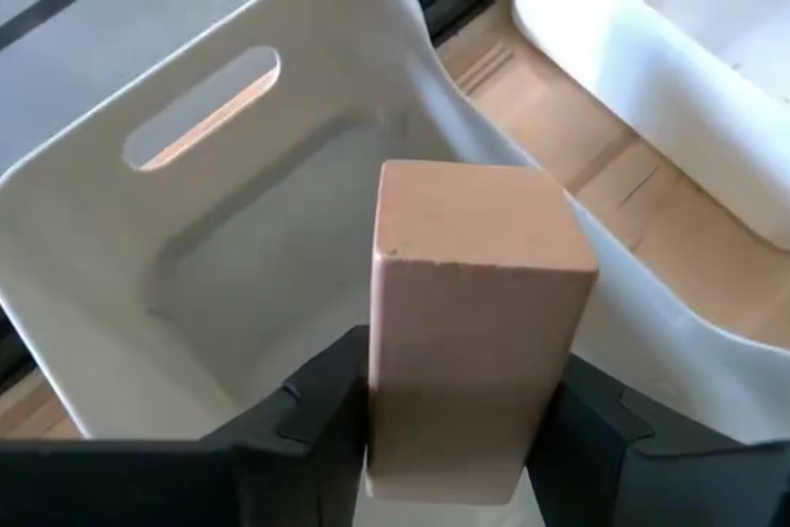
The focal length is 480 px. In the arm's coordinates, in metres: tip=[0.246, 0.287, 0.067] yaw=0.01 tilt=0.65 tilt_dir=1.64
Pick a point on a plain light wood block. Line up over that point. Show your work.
Plain light wood block: at (474, 294)
Going straight down, the gripper lands at: (445, 351)
Error right in the image ≈ 0.003 m
Error up in the image ≈ 0.002 m
Image right, in the arm's axes = (cos(yaw), sin(yaw)) = (cos(0.01), sin(0.01)) = (1.000, 0.010)
Image up, in the arm's axes = (-sin(yaw), cos(yaw)) = (-0.010, 1.000)
Move = error right × image right + error up × image up = 0.003 × (1.000, 0.010) + 0.002 × (-0.010, 1.000) = (0.003, 0.002) m
Goal = tip + move = (0.246, 0.287) + (0.003, 0.002) = (0.249, 0.289) m
Distance to move = √(0.003² + 0.002²) = 0.004 m
Lined up already (within 0.02 m)? 0.004 < 0.02, so yes
